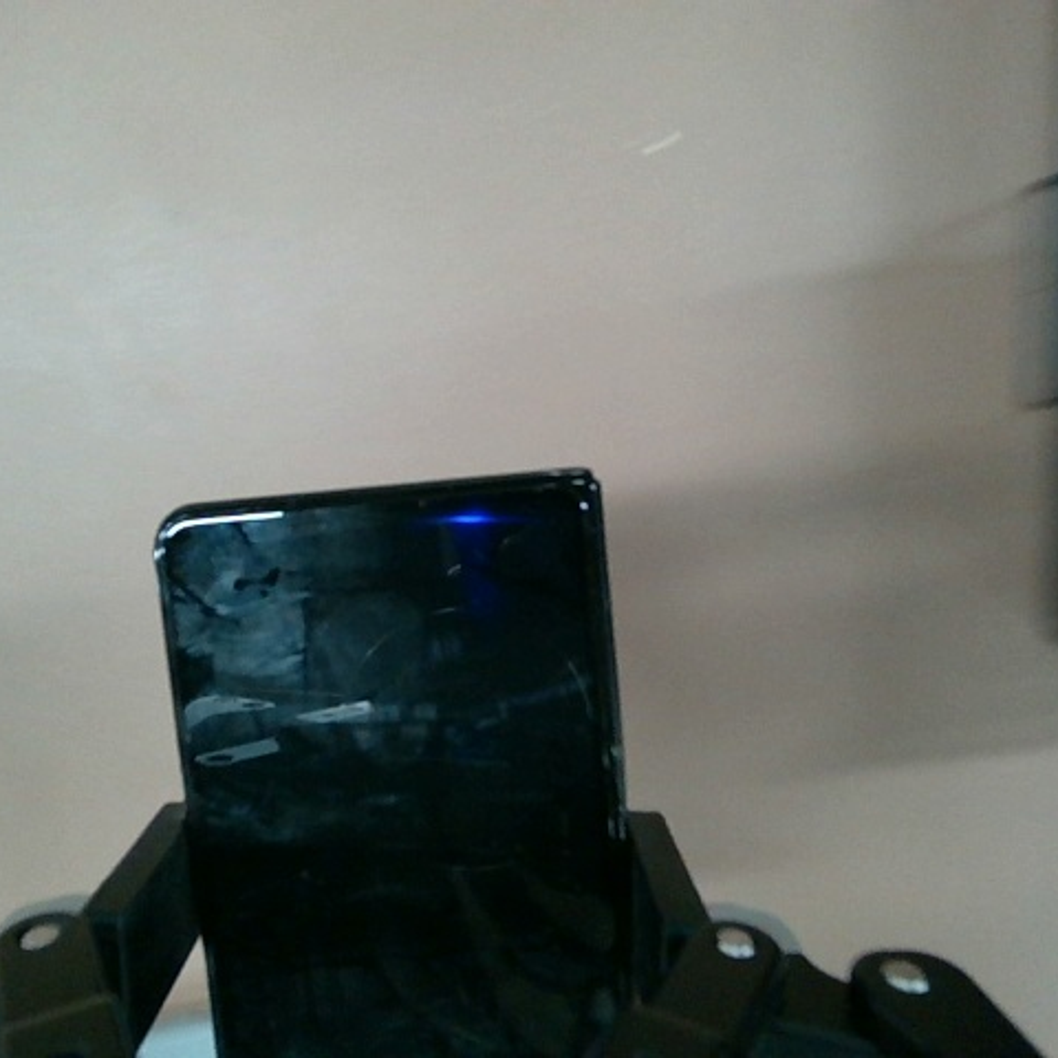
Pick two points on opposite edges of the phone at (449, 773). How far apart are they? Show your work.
Actual size: about 7.3 cm
Edge pixels: (188, 798), (621, 758)
Apparent size = sqrt((621 - 188)^2 + (798 - 758)^2) = 435 px
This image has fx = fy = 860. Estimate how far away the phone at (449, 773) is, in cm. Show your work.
Depth = focal length * actual size / apparent size = 860 * 7.3 / 435 = 14.4 cm
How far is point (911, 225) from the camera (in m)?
0.341
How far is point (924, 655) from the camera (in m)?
0.371
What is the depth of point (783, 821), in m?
0.382
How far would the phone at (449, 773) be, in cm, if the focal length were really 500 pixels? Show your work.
Depth = focal length * actual size / apparent size = 500 * 7.3 / 435 = 8.4 cm
